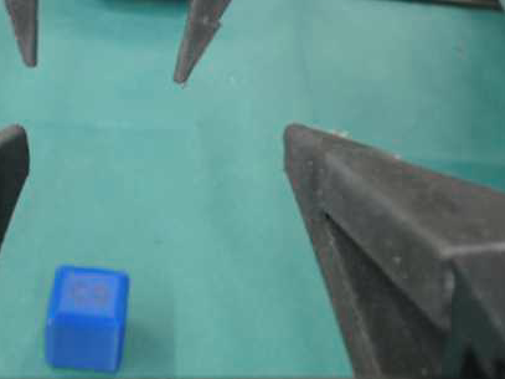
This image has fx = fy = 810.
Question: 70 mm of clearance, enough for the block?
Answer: yep

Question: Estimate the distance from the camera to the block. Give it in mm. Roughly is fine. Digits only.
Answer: 374

